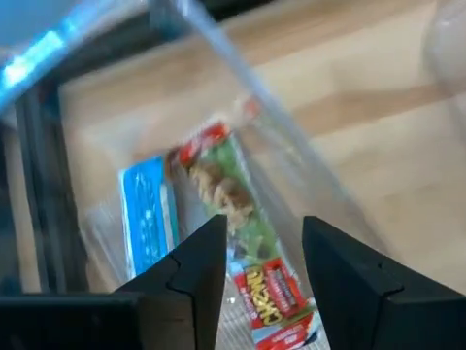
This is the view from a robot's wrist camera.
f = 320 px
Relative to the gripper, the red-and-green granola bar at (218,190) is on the left.
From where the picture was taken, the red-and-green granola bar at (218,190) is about 7.8 inches away.
